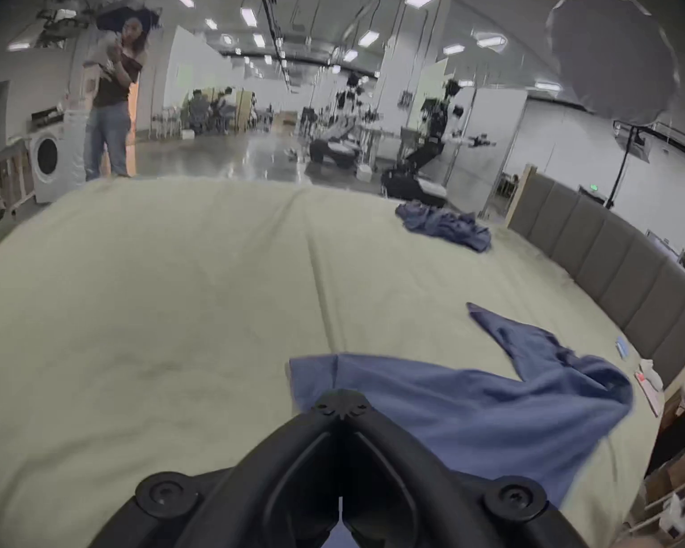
Along the viewing direction, how far away is the spot at (330, 281) (cm)? No need to be exact.
39 cm.
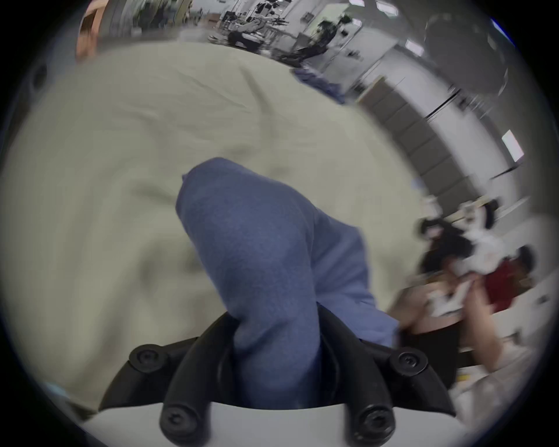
Along the viewing direction, how far away is the spot at (378, 159) (cm)? No need to be exact.
46 cm.
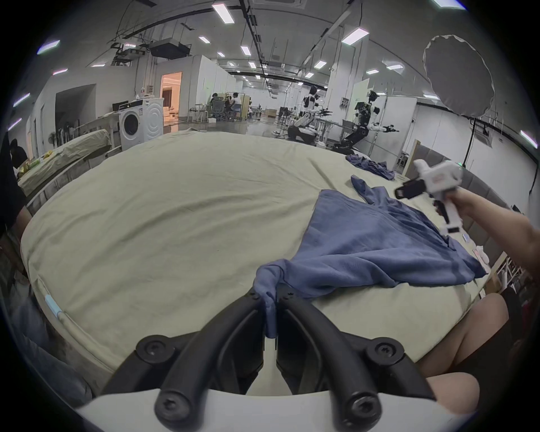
Along the viewing direction, how far away is the spot at (382, 101) (cm)? No need to be exact.
238 cm.
